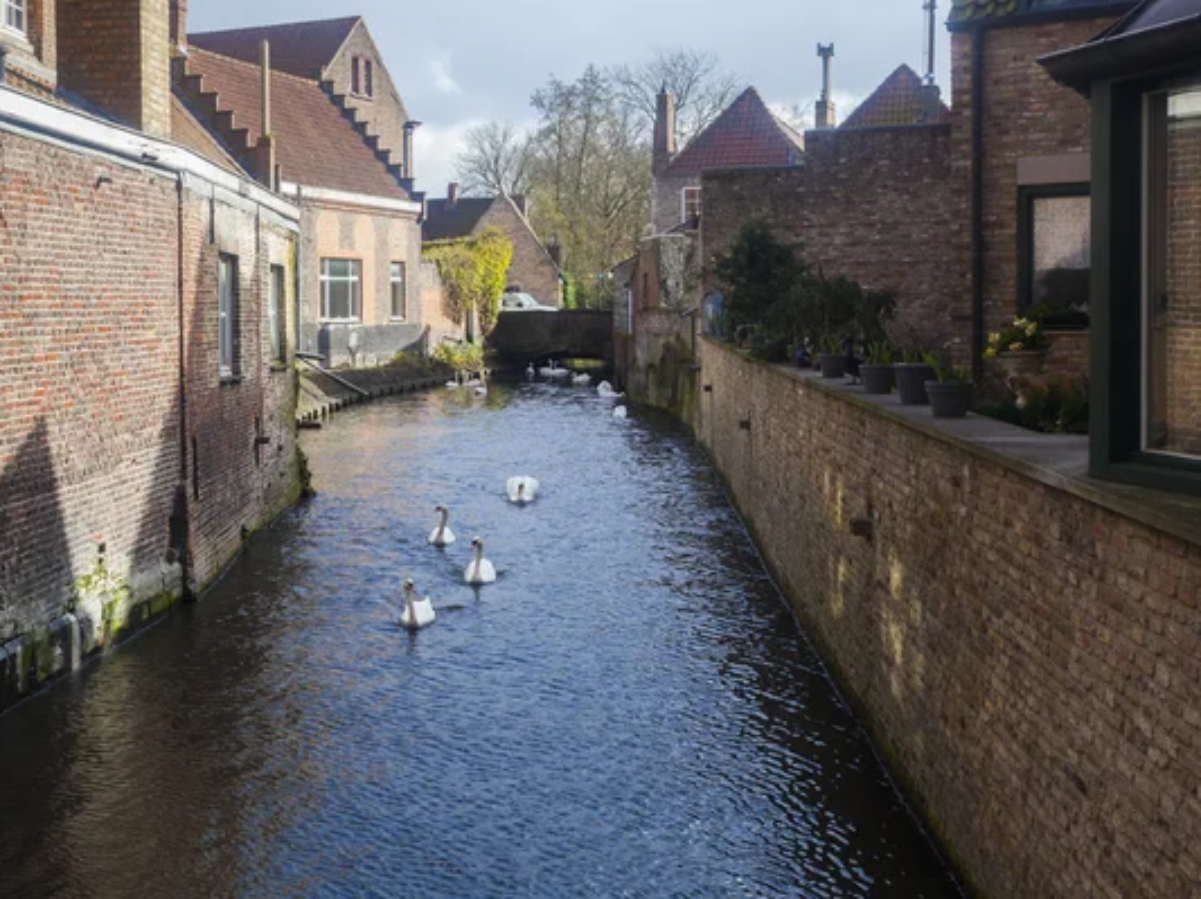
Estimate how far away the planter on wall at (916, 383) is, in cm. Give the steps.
Endpoints: (914, 362), (914, 405)
Real span ≈ 29.7 cm
Apparent span = 405 − 362 = 43 px
Focal length ≈ 1460 px
Distance from the camera = focal length × real span / apparent span = 1460 × 29.7 / 43 = 1008.4 cm
